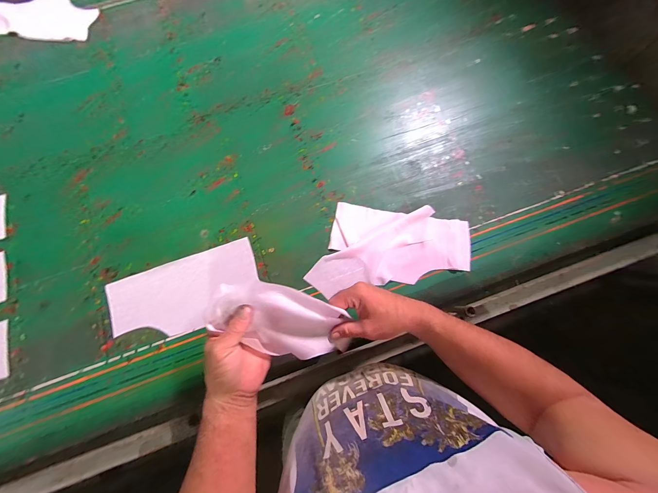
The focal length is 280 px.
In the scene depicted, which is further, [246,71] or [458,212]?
[246,71]

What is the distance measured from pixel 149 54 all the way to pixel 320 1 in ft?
1.676

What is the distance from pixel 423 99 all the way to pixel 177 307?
76.7 centimetres

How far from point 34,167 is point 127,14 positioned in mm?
528

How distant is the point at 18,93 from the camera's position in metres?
0.761

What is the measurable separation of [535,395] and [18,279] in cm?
98.2

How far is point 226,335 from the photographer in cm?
35.2

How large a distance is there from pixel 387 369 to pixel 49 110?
1.026 metres

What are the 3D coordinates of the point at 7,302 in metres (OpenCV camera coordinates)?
(-0.680, 0.119, 0.598)

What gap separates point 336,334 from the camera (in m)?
0.431

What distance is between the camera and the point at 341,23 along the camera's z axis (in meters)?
0.814

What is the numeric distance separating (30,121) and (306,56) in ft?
2.406

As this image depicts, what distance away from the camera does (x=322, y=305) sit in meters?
0.400

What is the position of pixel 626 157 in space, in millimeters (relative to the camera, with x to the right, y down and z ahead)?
(727, -218, 694)

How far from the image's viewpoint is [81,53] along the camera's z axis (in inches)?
31.50

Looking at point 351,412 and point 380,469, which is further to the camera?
point 351,412

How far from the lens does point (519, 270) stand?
61.3 cm

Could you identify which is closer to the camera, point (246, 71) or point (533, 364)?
point (533, 364)

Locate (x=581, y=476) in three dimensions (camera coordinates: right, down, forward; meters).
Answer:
(0.215, 0.196, 0.242)

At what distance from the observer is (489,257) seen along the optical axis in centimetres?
61.2

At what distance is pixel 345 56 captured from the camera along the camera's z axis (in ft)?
2.552

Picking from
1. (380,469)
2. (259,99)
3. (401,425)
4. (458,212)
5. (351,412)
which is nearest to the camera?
(380,469)

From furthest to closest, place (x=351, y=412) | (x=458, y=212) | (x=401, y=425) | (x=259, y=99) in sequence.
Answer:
1. (x=259, y=99)
2. (x=458, y=212)
3. (x=351, y=412)
4. (x=401, y=425)
